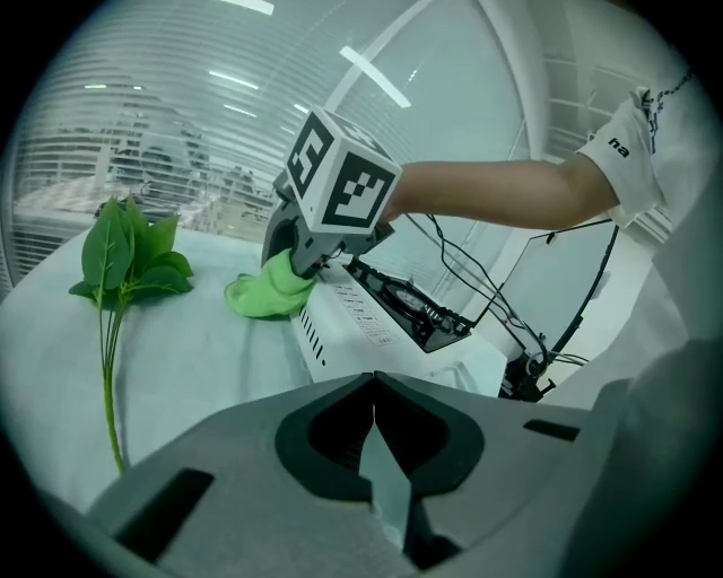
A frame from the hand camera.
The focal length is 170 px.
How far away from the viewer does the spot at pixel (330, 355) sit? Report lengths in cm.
Approximately 14.6 centimetres.
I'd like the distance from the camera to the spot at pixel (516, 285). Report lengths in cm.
Approximately 143.2 centimetres.
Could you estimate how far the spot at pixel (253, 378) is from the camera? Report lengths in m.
Approximately 0.139 metres.
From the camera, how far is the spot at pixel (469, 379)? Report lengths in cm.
Approximately 30.2 centimetres.
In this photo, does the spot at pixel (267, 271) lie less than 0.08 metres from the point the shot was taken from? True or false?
False.
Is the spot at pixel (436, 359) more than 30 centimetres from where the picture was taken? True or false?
False.
